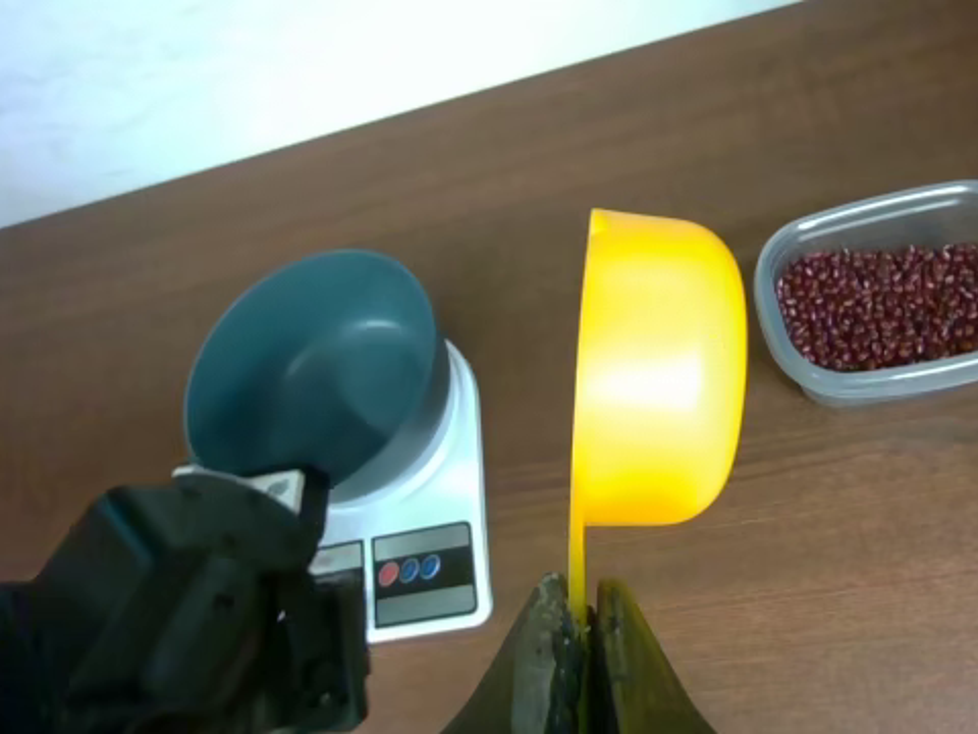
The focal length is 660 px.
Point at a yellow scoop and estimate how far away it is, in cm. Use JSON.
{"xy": [661, 339], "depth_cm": 10.1}
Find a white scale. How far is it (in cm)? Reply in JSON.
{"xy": [402, 541], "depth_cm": 42.3}
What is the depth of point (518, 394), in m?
0.476
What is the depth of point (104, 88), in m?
0.589
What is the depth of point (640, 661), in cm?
6.7
